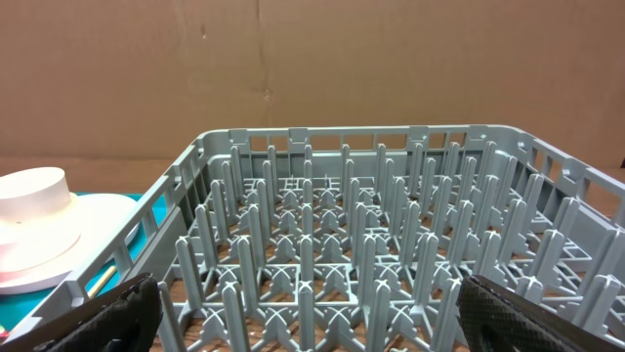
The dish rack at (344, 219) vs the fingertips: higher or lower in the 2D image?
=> higher
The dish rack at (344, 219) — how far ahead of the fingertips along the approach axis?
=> ~29.3 cm
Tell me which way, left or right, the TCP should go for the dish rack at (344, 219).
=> right
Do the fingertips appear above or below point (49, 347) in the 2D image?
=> above
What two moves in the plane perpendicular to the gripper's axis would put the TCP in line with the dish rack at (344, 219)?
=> right 4.4 cm and down 16.1 cm
